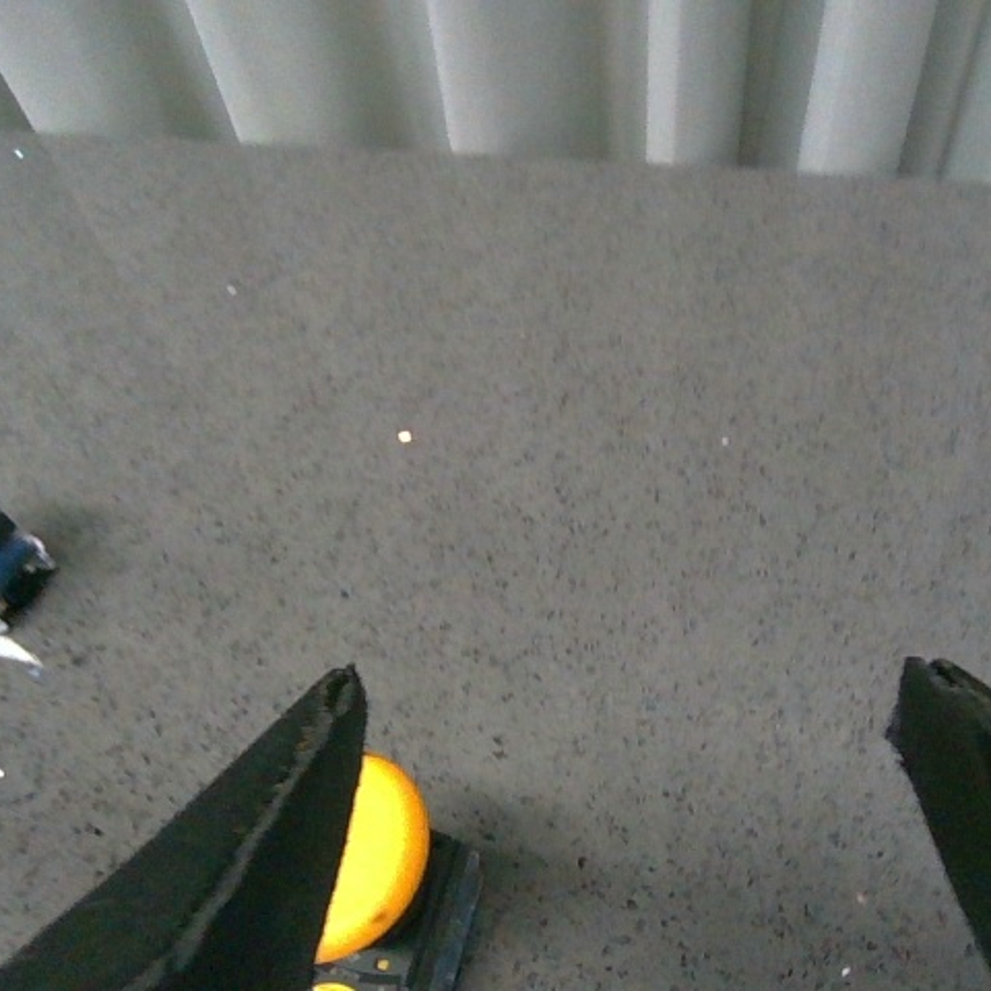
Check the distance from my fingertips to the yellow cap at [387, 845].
Around 3 in, I'd say.
